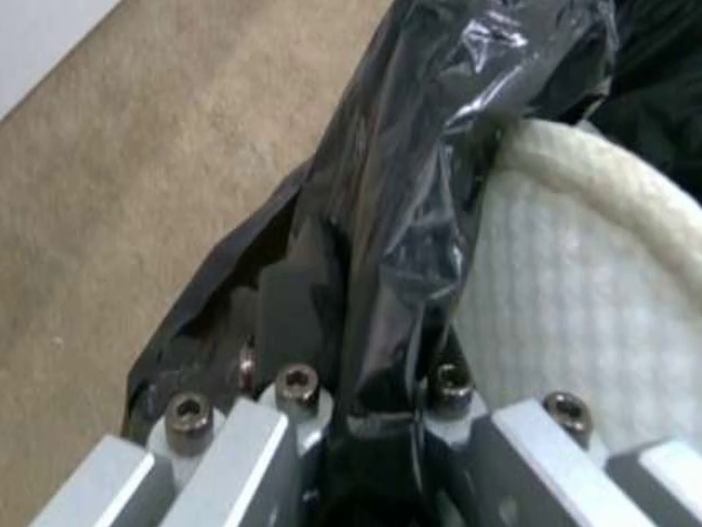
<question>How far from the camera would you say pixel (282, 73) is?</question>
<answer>It's roughly 72.9 centimetres from the lens.</answer>
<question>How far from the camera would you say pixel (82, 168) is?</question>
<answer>It's roughly 54.3 centimetres from the lens.</answer>
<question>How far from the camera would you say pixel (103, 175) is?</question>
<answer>It's roughly 55.2 centimetres from the lens.</answer>
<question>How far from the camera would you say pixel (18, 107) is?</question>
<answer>It's roughly 52.9 centimetres from the lens.</answer>
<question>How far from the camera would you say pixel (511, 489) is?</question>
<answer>It's roughly 8.6 centimetres from the lens.</answer>
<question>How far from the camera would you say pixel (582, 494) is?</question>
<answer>It's roughly 7.6 centimetres from the lens.</answer>
